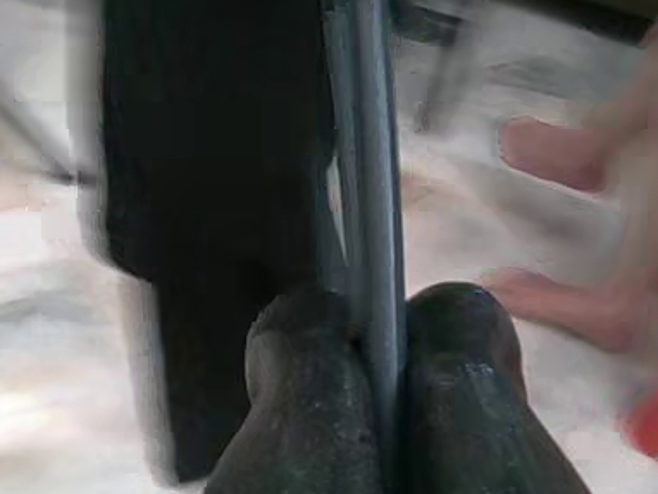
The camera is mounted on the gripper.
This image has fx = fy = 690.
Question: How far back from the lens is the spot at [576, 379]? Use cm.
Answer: 95.8 centimetres.

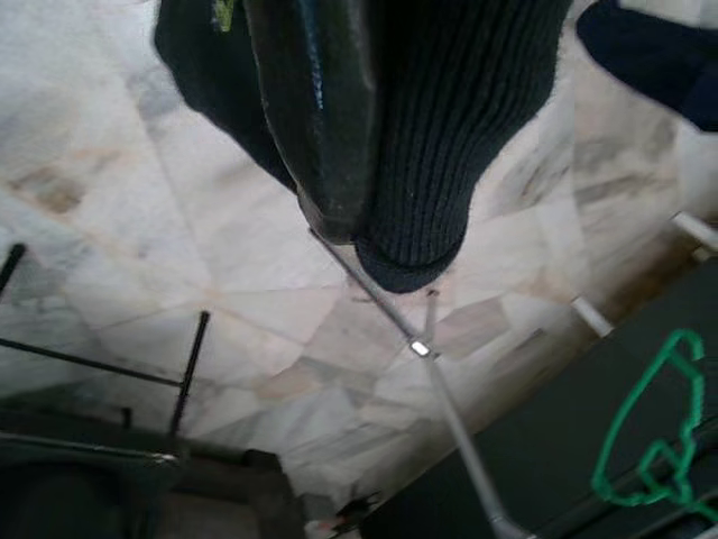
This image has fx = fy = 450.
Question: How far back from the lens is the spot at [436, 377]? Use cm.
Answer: 87.1 centimetres.

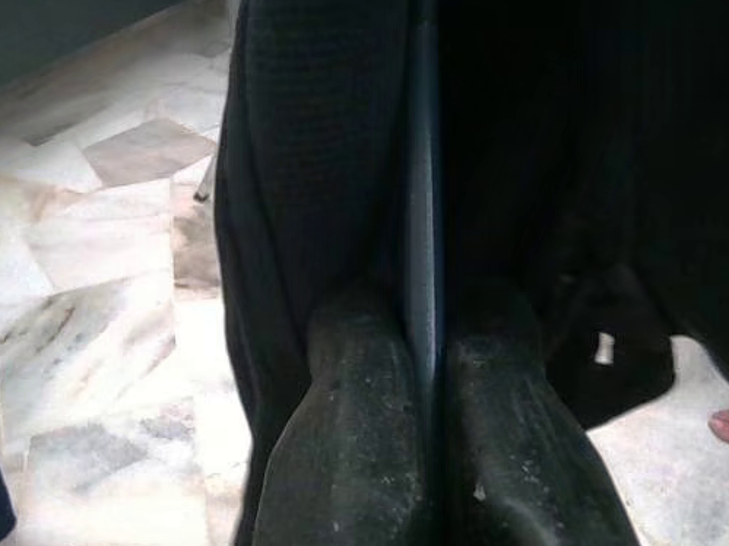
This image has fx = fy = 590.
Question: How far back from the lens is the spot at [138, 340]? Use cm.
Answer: 105.1 centimetres.

